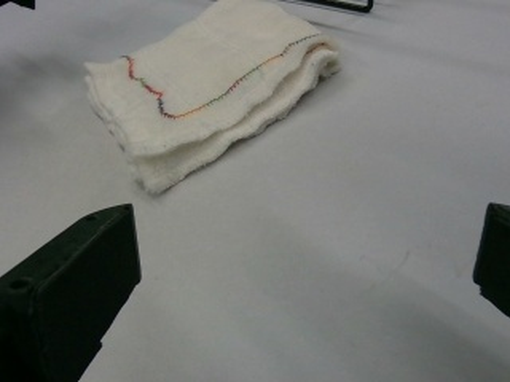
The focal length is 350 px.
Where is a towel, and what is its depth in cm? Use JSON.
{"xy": [188, 96], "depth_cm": 20.9}
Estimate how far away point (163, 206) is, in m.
0.181
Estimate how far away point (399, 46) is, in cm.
21.8
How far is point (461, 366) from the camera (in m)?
0.109
